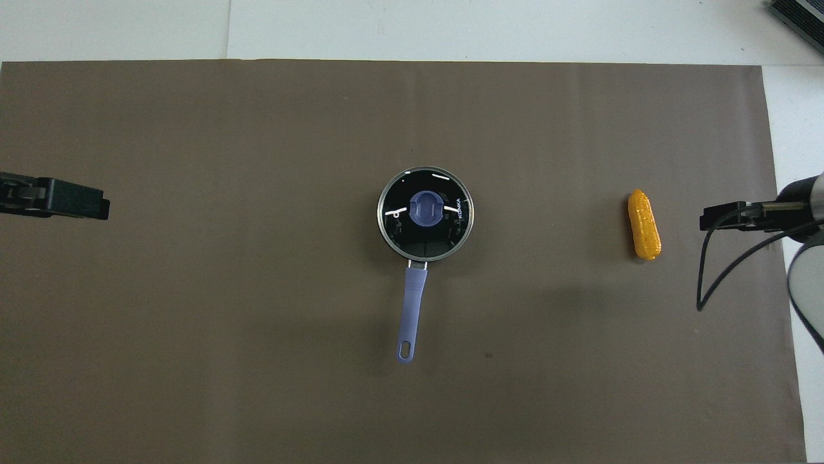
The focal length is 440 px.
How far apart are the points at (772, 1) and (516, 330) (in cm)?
90.8
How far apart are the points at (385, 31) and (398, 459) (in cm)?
85.7
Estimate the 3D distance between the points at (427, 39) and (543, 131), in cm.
31.4
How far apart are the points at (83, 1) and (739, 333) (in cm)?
152.1
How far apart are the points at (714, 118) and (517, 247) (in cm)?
50.1
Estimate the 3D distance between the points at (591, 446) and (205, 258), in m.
0.820
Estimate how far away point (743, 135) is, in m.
0.917
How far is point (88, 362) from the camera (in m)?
0.826
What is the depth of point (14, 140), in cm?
89.7
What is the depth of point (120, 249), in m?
0.862
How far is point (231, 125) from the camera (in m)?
0.898
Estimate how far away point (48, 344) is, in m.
0.835
